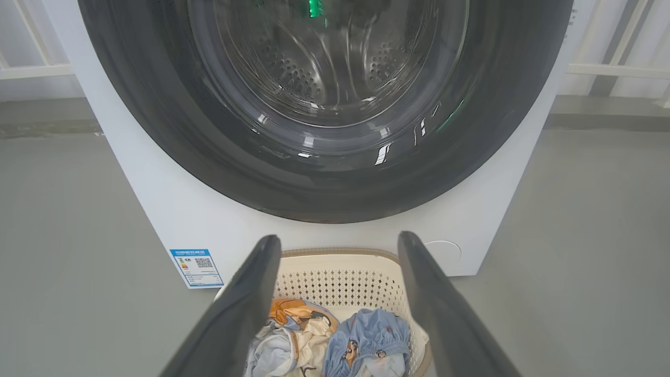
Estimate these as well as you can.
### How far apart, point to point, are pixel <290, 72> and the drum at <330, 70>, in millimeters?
53

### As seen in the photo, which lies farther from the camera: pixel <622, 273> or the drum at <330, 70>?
pixel <622, 273>

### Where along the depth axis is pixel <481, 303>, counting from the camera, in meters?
0.566

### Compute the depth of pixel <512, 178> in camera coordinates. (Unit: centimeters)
44.3

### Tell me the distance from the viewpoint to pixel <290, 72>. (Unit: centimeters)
39.4

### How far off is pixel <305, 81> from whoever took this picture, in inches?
15.8

